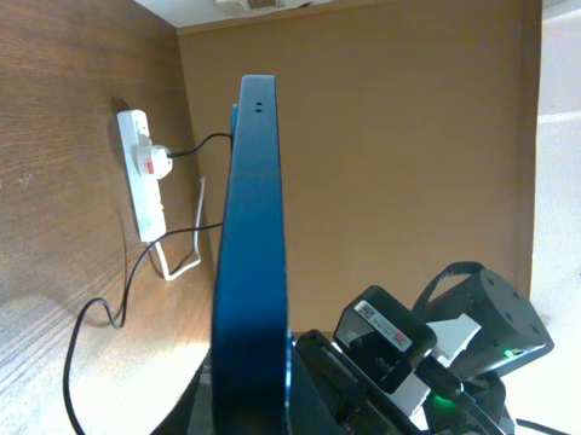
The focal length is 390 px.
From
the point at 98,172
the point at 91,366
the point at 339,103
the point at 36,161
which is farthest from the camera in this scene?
the point at 339,103

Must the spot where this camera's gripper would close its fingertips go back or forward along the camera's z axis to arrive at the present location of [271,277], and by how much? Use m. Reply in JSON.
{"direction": "back", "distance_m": 0.022}

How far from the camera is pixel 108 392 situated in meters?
0.478

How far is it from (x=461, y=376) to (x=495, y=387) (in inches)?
1.98

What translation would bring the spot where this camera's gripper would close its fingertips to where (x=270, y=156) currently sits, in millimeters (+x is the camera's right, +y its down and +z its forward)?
(3, -49, 2)

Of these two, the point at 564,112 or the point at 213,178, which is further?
the point at 564,112

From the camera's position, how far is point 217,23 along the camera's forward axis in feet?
2.960

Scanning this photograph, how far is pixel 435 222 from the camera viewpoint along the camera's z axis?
984mm

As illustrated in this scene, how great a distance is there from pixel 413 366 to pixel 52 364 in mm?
363

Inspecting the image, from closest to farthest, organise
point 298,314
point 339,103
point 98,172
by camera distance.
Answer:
1. point 98,172
2. point 339,103
3. point 298,314

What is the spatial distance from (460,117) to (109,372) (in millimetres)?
866

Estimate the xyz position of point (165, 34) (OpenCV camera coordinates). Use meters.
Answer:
(-0.270, -0.394, 0.824)

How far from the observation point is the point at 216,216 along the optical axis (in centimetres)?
101.3

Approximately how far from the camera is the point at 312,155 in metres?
0.959

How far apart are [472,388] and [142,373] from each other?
0.471 meters

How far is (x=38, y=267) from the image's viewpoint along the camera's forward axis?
37.2cm

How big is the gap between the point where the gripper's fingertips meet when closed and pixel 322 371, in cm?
15.5

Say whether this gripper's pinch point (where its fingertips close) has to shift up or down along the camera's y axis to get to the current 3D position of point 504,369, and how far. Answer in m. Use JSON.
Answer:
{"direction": "down", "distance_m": 0.069}

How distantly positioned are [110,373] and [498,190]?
2.936 ft

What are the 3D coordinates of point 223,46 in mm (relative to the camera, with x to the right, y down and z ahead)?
(-160, -404, 916)

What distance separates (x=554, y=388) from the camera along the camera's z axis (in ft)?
9.437

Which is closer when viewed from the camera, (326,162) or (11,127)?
(11,127)

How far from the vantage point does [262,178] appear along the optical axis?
0.091 m

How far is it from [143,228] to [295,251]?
0.486 m

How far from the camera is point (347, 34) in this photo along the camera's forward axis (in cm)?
89.1

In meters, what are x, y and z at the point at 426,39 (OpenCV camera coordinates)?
(0.298, -0.393, 0.884)
